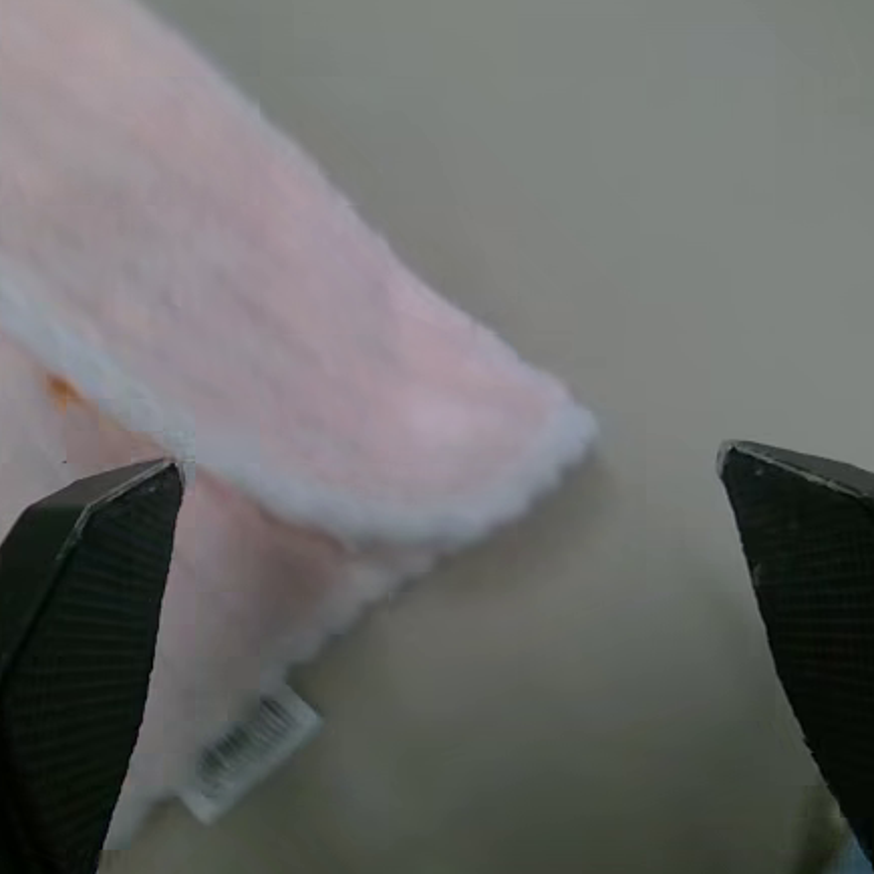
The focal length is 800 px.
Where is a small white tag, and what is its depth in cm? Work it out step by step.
Position in the image: (244, 750)
Edges: (188, 807), (305, 702)
Span in pixels = √((305 − 188)² + (807 − 702)²) = 157 px
True span ≈ 2.3 cm
Distance from the camera = focal length × true span ÷ span in pixels = 800 × 2.3 ÷ 157 = 11.7 cm
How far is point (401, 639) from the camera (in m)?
0.134
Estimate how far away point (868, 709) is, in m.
0.072
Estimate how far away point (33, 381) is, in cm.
13.5
